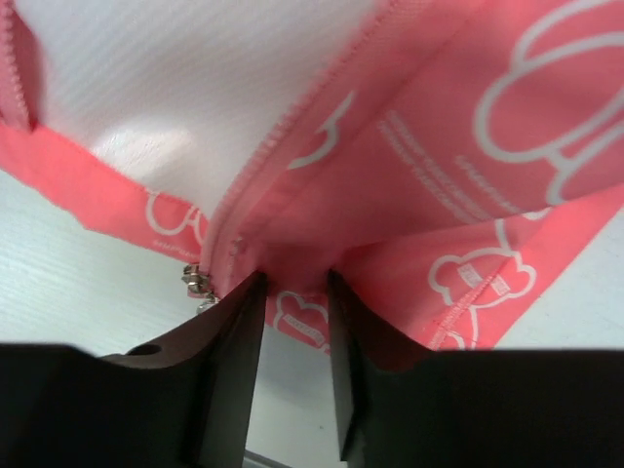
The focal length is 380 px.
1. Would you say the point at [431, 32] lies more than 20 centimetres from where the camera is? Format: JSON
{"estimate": false}
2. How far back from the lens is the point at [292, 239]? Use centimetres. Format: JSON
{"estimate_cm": 12.9}
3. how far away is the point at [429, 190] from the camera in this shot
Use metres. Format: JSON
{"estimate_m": 0.111}
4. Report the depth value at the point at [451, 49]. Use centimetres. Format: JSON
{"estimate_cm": 9.8}
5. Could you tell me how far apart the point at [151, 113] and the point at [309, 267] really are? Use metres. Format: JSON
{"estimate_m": 0.075}
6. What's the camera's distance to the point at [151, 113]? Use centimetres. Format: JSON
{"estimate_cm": 12.6}
